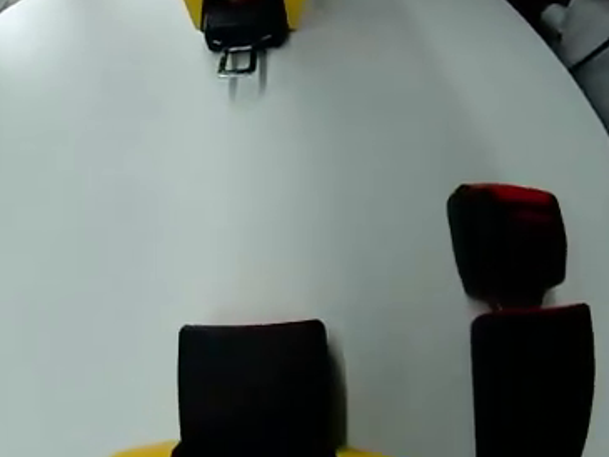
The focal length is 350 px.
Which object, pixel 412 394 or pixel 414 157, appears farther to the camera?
pixel 414 157

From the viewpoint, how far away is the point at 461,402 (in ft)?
0.41

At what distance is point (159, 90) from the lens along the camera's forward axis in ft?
0.65

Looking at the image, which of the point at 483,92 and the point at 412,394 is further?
the point at 483,92

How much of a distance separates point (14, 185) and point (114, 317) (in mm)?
131

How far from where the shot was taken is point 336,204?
0.528 ft

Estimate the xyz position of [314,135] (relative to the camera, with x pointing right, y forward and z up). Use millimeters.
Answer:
(6, 178, 48)

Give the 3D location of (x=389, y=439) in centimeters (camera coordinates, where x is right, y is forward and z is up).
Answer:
(3.6, 11.8, -8.0)

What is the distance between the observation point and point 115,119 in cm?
19.0

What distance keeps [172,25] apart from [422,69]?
0.19 m

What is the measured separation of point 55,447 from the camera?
4.35 inches

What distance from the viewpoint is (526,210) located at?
124mm

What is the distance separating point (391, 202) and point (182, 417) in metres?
0.12

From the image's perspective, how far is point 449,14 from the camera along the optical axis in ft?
0.78

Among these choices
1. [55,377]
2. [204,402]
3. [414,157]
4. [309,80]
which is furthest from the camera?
[309,80]

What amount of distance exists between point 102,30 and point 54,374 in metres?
0.28

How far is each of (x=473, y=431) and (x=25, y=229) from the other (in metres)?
0.25

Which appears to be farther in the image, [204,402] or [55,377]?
[55,377]

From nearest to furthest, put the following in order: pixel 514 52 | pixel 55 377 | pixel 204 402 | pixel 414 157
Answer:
pixel 204 402 < pixel 55 377 < pixel 414 157 < pixel 514 52

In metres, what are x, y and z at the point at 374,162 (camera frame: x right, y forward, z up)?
(0.035, 0.171, 0.033)

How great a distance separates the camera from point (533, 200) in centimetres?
12.6

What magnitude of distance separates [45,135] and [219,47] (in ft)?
0.43

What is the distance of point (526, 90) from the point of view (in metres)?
0.20
